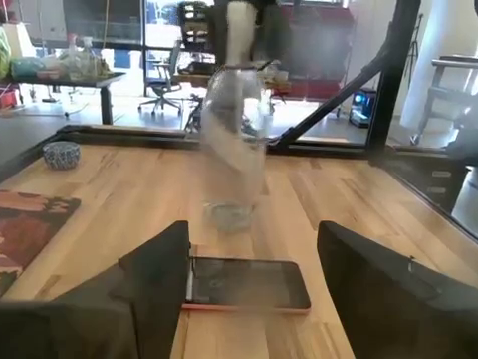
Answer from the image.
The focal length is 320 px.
<question>How far does the hand need to go straight ahead to be even with the phone at (245, 284)? Use inches. Format: JSON</question>
<answer>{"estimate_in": 7.2}</answer>
<question>In the wrist camera, up or down from the end effector centerline, how far is the phone at (245, 284)? Use inches. Format: JSON Use signs: + is down.</question>
<answer>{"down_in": 6.3}</answer>
